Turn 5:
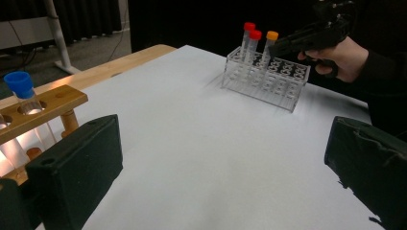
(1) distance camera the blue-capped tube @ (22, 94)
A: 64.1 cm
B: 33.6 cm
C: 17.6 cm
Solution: C: 17.6 cm
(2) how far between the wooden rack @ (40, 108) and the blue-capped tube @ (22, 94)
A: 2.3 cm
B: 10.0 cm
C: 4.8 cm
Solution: A: 2.3 cm
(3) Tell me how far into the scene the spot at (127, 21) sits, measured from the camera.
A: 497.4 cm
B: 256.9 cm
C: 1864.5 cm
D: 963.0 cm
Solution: B: 256.9 cm
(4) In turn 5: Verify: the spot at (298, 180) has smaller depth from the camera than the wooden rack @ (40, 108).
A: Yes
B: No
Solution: B: No
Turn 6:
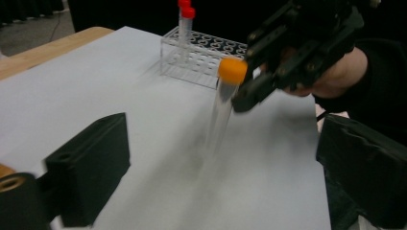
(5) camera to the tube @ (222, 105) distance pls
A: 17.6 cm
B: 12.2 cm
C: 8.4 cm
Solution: A: 17.6 cm
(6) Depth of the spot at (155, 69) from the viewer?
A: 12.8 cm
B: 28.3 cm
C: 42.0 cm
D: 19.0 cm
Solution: C: 42.0 cm
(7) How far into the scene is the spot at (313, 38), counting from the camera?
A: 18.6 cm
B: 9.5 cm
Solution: A: 18.6 cm
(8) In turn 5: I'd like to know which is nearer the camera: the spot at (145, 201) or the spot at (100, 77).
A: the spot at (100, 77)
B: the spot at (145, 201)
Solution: B: the spot at (145, 201)
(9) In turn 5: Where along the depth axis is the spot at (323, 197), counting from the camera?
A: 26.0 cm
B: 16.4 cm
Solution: A: 26.0 cm
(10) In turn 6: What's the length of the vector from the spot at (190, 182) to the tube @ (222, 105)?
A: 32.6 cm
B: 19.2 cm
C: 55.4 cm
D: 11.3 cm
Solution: D: 11.3 cm
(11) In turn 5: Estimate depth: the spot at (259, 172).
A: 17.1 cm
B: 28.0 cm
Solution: B: 28.0 cm
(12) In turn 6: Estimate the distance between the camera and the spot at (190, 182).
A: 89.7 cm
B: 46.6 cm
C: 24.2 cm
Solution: C: 24.2 cm
